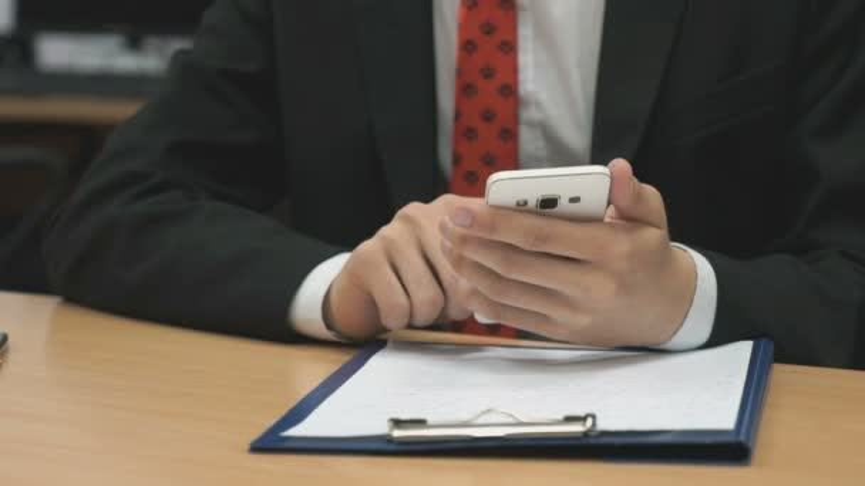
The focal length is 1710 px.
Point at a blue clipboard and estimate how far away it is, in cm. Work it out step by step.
Position in the image: (539, 446)
Endpoints: (253, 442), (757, 425)
Span in pixels = √((757 − 253)² + (442 − 425)²) = 504 px
True span ≈ 22.6 cm
Distance from the camera = focal length × true span / span in pixels = 1710 × 22.6 / 504 = 76.7 cm
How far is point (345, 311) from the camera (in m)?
0.953
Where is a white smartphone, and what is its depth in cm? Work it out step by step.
Position in the image: (552, 195)
Endpoints: (488, 205), (611, 181)
Span in pixels = √((611 − 488)² + (205 − 181)²) = 125 px
True span ≈ 6.0 cm
Distance from the camera = focal length × true span / span in pixels = 1710 × 6.0 / 125 = 82.1 cm
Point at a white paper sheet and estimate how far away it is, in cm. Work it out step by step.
Position in the image: (539, 390)
Endpoints: (288, 432), (744, 381)
Span in pixels = √((744 − 288)² + (432 − 381)²) = 459 px
True span ≈ 22.7 cm
Distance from the camera = focal length × true span / span in pixels = 1710 × 22.7 / 459 = 84.6 cm
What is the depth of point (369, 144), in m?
1.192
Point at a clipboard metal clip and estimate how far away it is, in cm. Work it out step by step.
Position in the image: (490, 428)
Endpoints: (387, 431), (596, 425)
Span in pixels = √((596 − 387)² + (431 − 425)²) = 209 px
True span ≈ 9.4 cm
Distance from the camera = focal length × true span / span in pixels = 1710 × 9.4 / 209 = 76.9 cm
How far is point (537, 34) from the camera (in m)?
1.154
